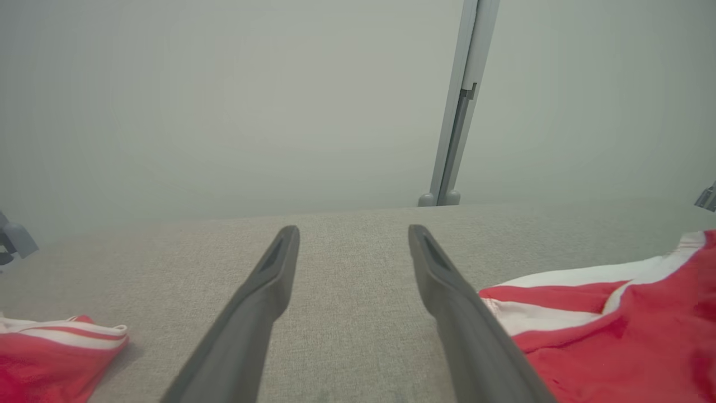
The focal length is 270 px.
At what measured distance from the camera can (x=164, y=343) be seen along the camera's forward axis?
19.8 centimetres

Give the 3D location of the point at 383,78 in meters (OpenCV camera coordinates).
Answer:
(0.050, -0.273, 0.544)

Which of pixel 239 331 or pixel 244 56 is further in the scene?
pixel 244 56

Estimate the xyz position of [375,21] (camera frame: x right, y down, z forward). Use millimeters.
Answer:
(32, -352, 489)

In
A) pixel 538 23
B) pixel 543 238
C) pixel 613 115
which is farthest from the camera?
pixel 613 115

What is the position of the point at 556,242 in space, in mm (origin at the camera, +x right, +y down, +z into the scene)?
(234, 32, 318)

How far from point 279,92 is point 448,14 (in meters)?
0.350

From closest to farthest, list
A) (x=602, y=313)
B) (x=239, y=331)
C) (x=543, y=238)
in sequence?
(x=239, y=331) < (x=602, y=313) < (x=543, y=238)

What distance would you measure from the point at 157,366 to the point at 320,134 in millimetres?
485

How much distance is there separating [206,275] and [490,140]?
25.98 inches

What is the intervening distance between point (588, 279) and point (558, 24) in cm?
57.9

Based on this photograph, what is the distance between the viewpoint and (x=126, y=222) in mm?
596

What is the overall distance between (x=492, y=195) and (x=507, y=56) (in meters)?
0.342

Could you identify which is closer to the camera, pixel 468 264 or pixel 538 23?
pixel 468 264

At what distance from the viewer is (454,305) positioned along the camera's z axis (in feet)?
0.235

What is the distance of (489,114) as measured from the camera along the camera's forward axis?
0.625 m

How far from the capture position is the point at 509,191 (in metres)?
0.750

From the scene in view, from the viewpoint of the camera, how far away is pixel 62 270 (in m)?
0.273

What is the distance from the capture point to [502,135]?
25.85 inches

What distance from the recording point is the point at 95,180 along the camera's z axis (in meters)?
0.538

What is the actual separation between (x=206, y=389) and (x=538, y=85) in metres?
0.774

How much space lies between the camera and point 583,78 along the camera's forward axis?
0.608m

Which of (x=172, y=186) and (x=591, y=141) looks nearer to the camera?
(x=172, y=186)
